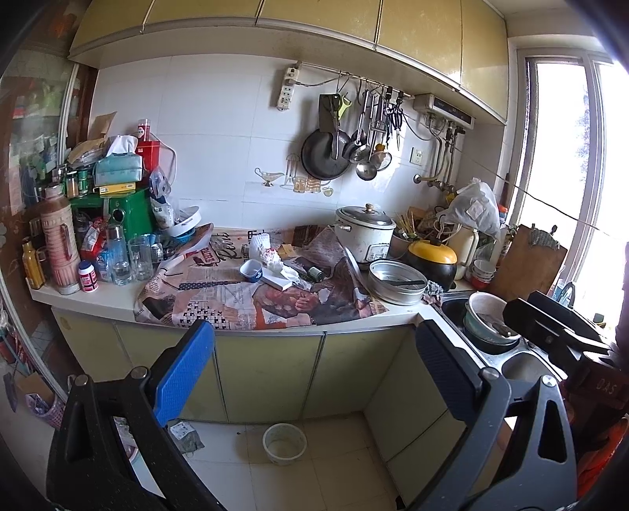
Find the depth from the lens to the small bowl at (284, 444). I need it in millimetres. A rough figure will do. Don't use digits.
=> eight hundred twenty-nine millimetres
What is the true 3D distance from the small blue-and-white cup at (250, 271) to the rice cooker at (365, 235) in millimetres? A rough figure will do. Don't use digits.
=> four hundred thirty millimetres
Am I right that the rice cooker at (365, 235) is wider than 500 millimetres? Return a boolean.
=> false
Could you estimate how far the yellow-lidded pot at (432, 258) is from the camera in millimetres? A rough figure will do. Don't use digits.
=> eight hundred seventy-nine millimetres
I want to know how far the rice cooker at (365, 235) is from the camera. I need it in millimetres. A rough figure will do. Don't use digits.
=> eight hundred eighty-one millimetres
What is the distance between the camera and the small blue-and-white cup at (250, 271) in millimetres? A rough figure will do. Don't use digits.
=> seven hundred fifty-five millimetres
